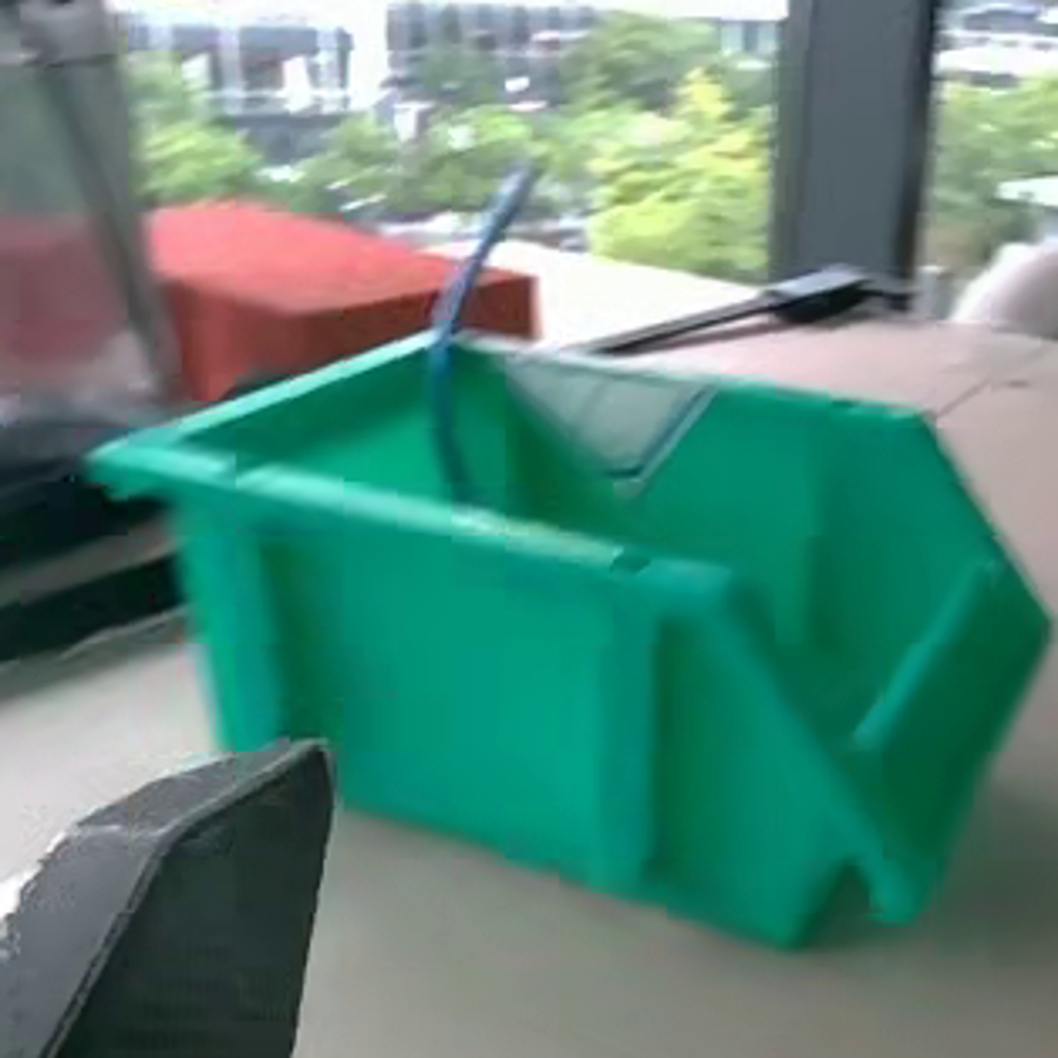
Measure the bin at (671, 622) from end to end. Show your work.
Actual span ≈ 20.7 cm
Edges: (115, 442), (1007, 731)
Apparent span = sqrt((1007 - 115)^2 + (731 - 442)^2) = 938 px
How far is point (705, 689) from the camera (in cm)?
23.8
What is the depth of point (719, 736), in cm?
24.3
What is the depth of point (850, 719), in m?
0.32
